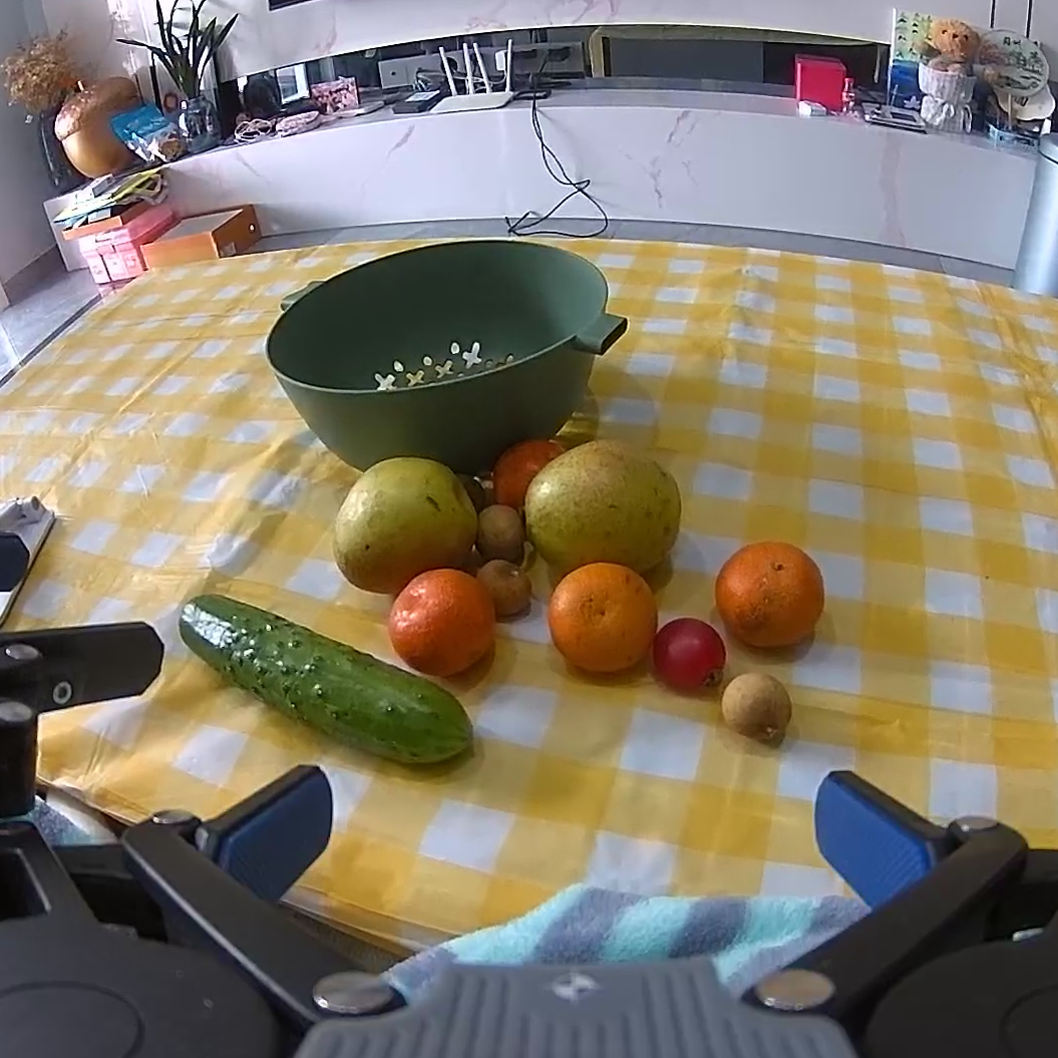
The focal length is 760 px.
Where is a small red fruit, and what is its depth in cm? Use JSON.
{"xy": [690, 656], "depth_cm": 30.0}
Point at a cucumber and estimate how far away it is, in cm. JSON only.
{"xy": [362, 701], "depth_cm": 27.8}
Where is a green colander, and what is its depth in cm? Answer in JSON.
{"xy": [450, 353], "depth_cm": 49.8}
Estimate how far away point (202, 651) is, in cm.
31.3
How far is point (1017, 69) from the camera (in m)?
1.25
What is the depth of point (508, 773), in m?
0.29
